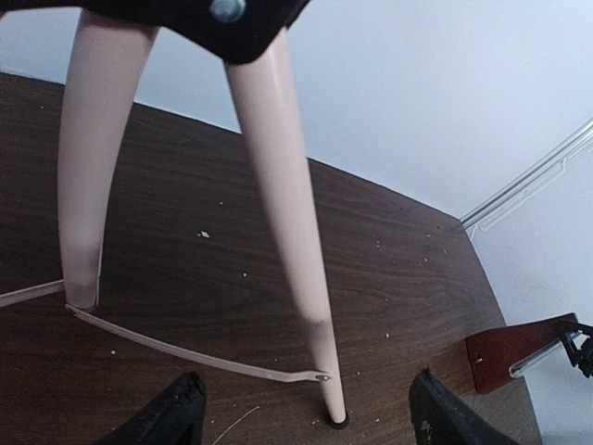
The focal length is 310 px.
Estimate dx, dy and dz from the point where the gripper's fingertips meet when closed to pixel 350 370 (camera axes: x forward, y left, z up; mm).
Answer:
(213, -47, -94)

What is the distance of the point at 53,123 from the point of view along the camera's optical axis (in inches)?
9.28

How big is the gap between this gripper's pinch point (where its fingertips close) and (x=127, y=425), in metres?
0.057

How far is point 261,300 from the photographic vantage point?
11.46 inches

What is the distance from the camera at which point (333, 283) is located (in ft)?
1.195

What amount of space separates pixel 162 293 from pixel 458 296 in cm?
53.4

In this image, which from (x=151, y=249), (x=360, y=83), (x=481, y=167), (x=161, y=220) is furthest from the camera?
(x=481, y=167)

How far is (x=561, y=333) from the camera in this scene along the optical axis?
0.348 m

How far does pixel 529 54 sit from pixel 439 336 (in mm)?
506

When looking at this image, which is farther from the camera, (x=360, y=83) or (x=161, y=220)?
(x=360, y=83)

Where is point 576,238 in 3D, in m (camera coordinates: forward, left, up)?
(0.590, -0.696, -0.017)

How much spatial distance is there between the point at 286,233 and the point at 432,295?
0.480 m

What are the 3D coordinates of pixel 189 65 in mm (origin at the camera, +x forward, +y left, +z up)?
(317, 138, 198)

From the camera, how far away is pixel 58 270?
186 mm

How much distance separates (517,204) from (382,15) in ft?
2.243

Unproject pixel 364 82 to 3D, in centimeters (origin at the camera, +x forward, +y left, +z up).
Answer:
(39.8, -8.3, 20.9)

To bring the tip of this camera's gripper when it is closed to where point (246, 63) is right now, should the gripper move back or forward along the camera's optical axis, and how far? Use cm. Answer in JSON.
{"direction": "back", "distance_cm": 4.4}

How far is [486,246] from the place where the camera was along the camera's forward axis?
0.801 meters

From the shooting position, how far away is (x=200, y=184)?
0.321 meters

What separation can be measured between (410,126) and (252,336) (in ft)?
1.375

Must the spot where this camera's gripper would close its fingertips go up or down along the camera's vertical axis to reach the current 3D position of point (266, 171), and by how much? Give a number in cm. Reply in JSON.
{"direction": "up", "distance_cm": 6.5}

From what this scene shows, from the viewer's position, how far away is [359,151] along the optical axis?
0.515m

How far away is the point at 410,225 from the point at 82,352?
1.805 feet

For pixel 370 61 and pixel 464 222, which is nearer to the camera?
pixel 370 61

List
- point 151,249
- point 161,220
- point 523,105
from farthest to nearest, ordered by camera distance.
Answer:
point 523,105 > point 161,220 > point 151,249

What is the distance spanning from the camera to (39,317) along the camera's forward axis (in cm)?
16.0

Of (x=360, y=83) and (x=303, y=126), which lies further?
(x=303, y=126)
